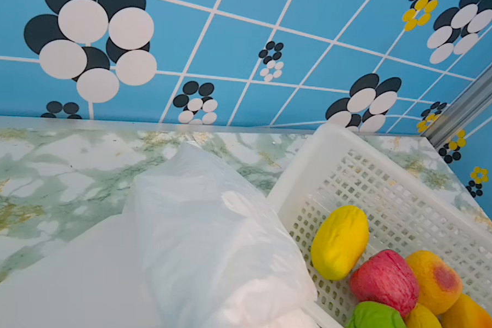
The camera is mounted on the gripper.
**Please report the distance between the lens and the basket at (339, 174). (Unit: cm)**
51.1 cm

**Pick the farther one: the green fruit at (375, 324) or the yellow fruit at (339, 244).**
The yellow fruit

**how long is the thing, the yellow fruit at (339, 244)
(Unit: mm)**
94 mm

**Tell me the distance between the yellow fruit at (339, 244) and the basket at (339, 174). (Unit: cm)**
10.6 cm

